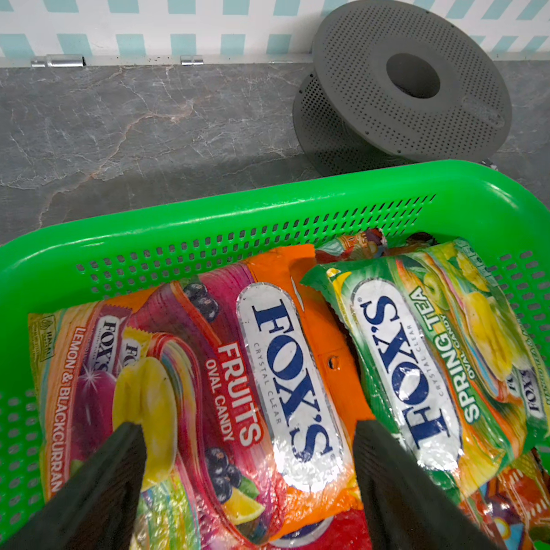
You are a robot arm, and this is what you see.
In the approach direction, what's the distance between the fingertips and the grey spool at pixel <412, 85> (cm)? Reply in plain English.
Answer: 28.5 centimeters along the approach axis.
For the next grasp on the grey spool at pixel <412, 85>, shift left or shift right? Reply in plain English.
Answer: Right!
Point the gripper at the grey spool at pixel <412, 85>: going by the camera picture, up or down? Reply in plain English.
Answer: Up.
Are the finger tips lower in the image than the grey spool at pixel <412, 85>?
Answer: Yes.
